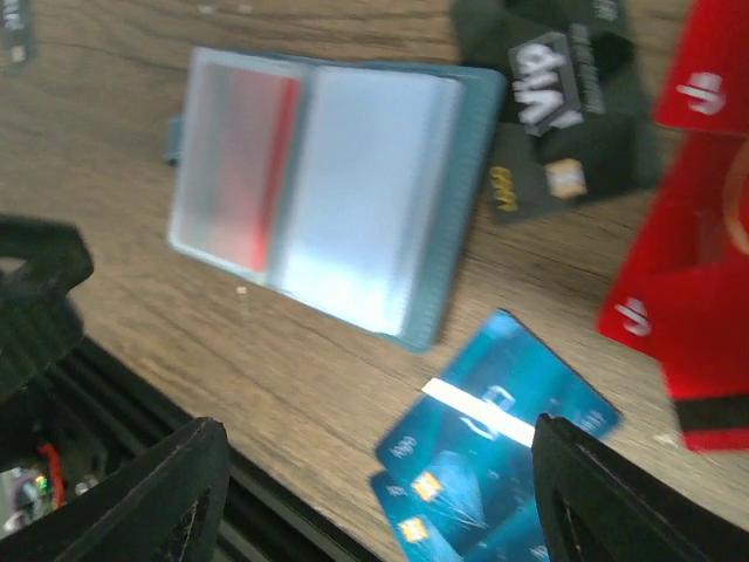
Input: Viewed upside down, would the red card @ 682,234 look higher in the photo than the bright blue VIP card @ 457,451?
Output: no
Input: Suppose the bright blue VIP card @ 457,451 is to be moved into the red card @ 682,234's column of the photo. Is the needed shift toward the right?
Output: yes
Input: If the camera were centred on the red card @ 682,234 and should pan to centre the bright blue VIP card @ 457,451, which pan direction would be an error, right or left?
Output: right
